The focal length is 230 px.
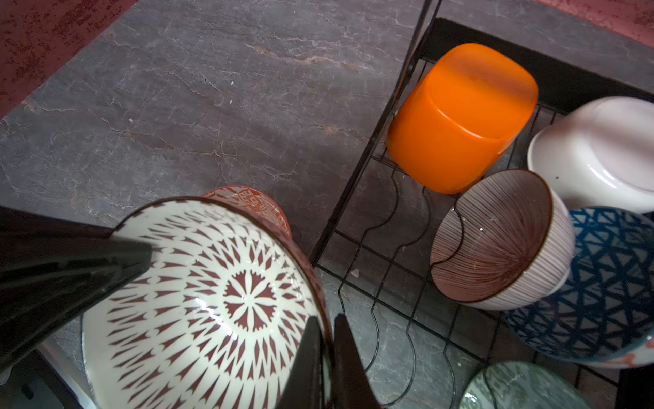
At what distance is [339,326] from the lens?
86mm

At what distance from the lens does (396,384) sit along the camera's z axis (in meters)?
0.217

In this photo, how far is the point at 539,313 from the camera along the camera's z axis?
210mm

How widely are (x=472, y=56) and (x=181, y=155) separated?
330 millimetres

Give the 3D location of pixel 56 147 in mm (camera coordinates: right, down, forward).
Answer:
(-351, -64, 302)

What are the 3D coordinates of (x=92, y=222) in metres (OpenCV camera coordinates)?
(-0.274, 0.024, 0.272)

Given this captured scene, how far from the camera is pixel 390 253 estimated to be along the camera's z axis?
25.1cm

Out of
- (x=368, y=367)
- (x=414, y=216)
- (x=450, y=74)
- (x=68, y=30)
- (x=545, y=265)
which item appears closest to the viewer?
(x=545, y=265)

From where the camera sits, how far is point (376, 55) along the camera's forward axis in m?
0.329

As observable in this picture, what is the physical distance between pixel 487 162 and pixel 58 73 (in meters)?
0.568

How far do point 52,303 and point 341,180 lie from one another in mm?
236

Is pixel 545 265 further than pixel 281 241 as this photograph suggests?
Yes

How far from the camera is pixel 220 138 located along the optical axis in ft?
0.981

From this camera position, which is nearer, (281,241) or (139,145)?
(281,241)

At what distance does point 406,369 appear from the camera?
220 mm

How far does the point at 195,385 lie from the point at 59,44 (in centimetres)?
53.9

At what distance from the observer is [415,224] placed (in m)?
0.259

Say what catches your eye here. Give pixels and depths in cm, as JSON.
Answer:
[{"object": "green bowl", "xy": [524, 389], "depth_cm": 18.7}]
